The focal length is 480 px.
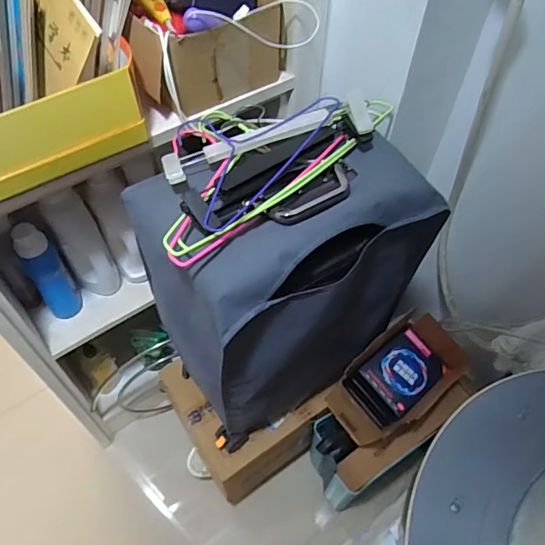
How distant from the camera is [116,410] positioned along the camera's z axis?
4.093 ft

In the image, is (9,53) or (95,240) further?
(95,240)

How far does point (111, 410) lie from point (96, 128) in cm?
81.6

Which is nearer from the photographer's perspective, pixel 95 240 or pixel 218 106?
pixel 218 106

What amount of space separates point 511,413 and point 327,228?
0.296 meters

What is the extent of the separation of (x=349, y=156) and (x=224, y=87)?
0.241 metres

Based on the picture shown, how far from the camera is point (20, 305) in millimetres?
985

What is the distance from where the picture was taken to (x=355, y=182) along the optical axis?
666mm

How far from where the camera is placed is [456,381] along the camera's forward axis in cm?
91.0

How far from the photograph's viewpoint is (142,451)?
1.788 m

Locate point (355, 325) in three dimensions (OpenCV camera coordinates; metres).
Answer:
(0.150, 0.094, 0.861)

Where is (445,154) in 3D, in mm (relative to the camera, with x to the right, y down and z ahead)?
(332, -225, 919)

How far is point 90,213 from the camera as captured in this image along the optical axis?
0.939 metres

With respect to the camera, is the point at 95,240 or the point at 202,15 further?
the point at 95,240

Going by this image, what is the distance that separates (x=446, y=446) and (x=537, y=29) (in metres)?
0.622

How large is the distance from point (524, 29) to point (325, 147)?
0.362 meters

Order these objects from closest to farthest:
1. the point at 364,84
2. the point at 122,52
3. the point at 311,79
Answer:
the point at 122,52, the point at 364,84, the point at 311,79

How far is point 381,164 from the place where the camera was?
68.4 cm

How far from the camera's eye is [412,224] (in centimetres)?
68.1

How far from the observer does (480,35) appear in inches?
29.67

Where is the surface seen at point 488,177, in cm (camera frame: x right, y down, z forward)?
(39.2, -17.3, 87.2)

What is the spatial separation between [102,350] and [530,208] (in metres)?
0.985

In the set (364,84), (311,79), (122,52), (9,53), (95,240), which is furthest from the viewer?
(95,240)
